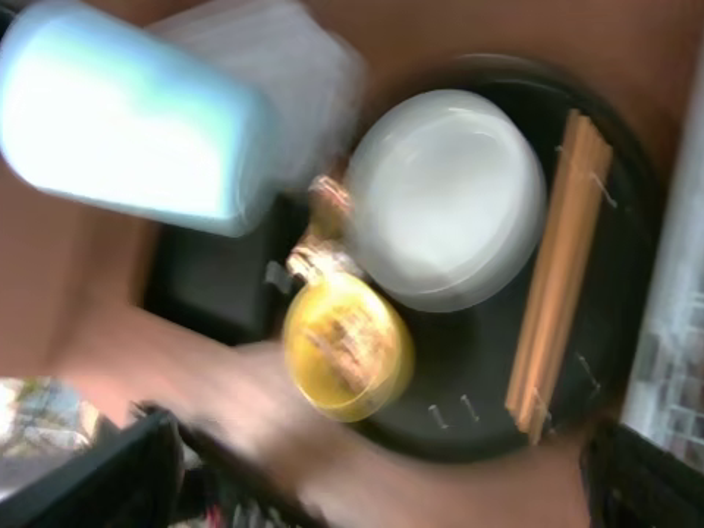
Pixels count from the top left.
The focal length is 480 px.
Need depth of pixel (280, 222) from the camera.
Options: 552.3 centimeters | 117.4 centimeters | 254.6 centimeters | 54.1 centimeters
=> 54.1 centimeters
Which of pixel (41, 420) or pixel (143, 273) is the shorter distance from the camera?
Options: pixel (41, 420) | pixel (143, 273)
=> pixel (143, 273)
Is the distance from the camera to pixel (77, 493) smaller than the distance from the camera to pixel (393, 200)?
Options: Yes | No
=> Yes
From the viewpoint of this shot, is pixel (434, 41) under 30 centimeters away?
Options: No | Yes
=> No
